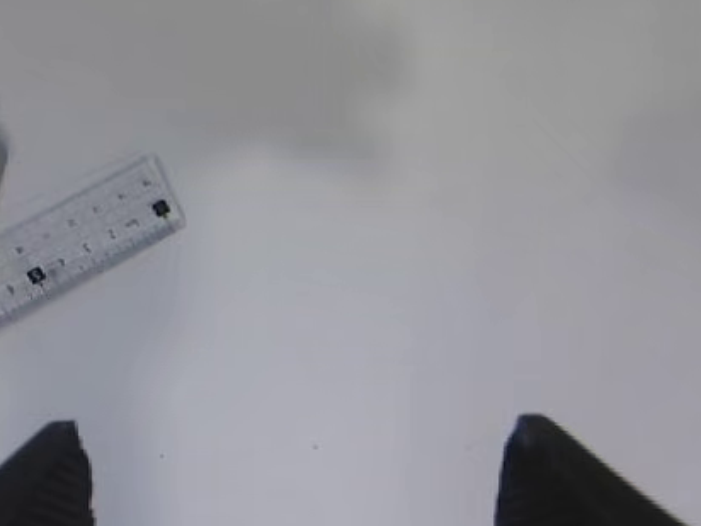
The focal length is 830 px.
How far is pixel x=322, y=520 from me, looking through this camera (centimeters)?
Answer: 31.5 centimeters.
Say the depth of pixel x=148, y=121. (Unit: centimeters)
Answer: 30.2 centimeters.
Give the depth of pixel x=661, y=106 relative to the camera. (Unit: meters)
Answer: 0.325 meters.
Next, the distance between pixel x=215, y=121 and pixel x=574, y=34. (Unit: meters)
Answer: 0.138 meters.
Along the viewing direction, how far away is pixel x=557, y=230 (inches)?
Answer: 12.7 inches.
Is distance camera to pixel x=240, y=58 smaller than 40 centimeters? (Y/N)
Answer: Y.
